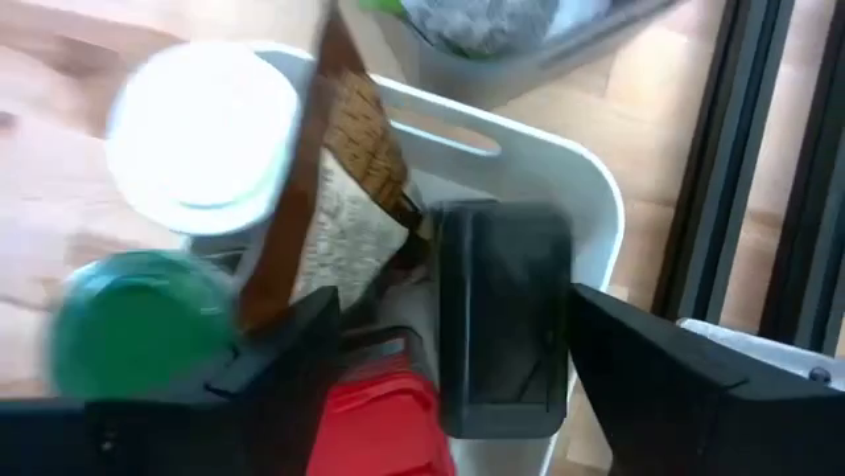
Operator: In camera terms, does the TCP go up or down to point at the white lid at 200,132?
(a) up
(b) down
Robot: (a)
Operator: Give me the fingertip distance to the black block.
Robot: 1.0 cm.
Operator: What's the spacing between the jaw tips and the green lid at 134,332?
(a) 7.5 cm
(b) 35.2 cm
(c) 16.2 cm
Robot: (a)
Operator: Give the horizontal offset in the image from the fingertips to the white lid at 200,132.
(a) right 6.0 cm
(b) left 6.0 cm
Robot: (b)
